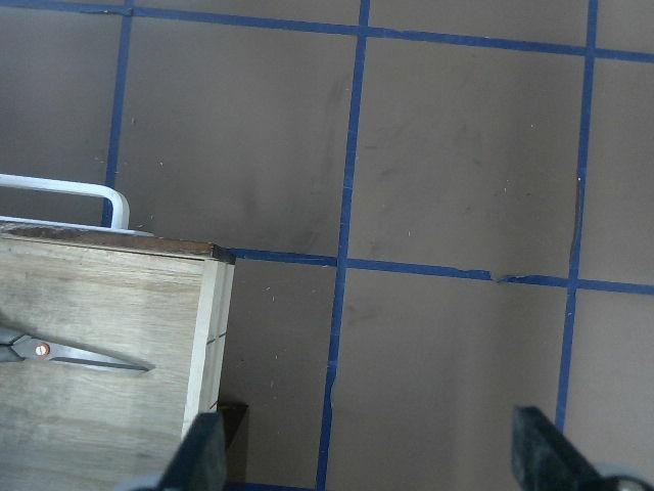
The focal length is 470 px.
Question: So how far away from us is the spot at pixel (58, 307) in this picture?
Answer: 36.7 centimeters

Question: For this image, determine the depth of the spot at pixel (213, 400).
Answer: 35.9 centimeters

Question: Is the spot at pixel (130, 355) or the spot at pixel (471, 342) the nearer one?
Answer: the spot at pixel (130, 355)

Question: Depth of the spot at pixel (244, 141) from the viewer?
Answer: 48.5 centimeters

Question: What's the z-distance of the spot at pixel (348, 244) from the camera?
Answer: 48.6 centimeters

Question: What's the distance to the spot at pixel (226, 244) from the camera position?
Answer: 48.5 centimeters

